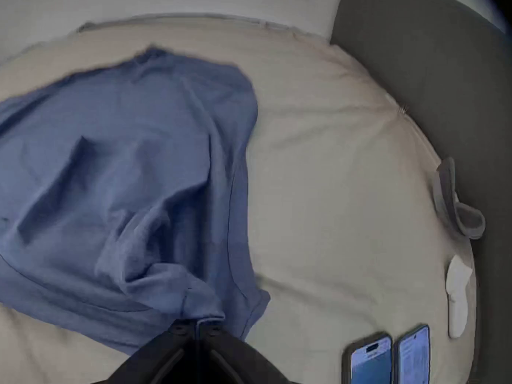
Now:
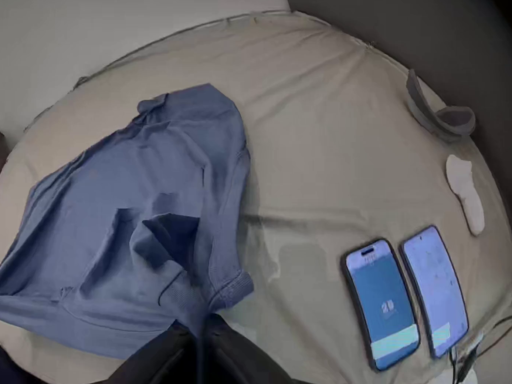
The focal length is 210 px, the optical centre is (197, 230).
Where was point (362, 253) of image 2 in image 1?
[367, 349]
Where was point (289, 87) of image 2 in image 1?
[324, 115]
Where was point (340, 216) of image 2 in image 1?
[354, 298]
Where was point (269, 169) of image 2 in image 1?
[288, 207]
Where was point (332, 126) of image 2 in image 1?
[364, 180]
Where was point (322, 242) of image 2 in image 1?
[328, 327]
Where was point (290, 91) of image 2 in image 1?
[325, 120]
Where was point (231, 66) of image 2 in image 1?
[261, 66]
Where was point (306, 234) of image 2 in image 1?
[314, 313]
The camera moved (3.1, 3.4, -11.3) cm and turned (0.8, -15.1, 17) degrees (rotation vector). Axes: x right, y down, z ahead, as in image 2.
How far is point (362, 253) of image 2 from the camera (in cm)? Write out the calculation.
In image 1: (367, 349)
Lens distortion: too large to triangulate
Depth by eye ≈ 20.2 cm
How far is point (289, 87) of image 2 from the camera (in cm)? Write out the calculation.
In image 1: (324, 115)
Lens distortion: too large to triangulate
Depth by eye ≈ 34.9 cm
